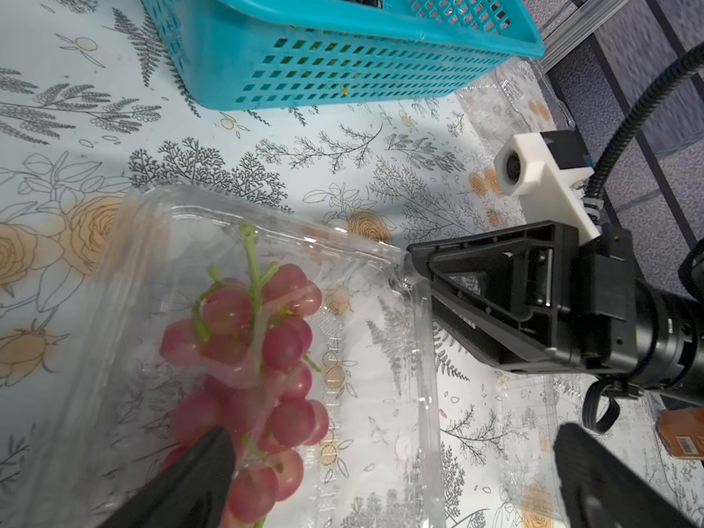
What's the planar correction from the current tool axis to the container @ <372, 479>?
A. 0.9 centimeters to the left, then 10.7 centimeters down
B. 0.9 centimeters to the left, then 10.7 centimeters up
A
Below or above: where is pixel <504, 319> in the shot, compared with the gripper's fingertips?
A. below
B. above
B
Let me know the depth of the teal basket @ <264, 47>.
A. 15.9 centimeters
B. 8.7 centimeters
A
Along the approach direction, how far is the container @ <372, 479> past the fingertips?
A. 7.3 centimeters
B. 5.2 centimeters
B
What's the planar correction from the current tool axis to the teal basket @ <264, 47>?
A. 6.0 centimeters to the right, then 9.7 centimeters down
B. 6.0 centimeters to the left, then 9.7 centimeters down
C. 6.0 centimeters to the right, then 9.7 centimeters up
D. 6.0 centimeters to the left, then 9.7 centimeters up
D
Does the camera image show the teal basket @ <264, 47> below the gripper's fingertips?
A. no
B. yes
A
